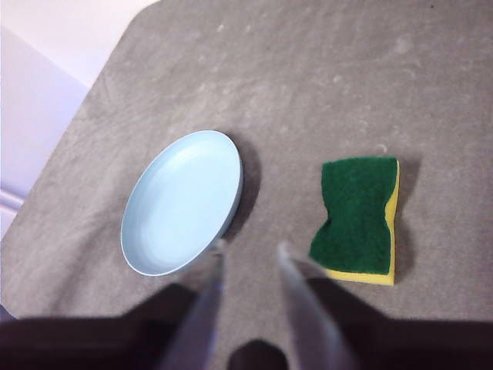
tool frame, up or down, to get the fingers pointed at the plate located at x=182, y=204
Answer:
The gripper should go down.
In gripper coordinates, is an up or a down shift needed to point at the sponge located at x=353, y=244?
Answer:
The gripper should go down.
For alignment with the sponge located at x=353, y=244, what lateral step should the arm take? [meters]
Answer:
Close to 0.079 m to the right.
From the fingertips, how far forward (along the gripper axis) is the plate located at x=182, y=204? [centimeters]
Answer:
Approximately 30.8 cm.
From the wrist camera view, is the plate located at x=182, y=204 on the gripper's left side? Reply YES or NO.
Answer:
YES
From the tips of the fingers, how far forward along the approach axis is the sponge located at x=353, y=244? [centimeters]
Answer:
About 12.2 cm along the axis.
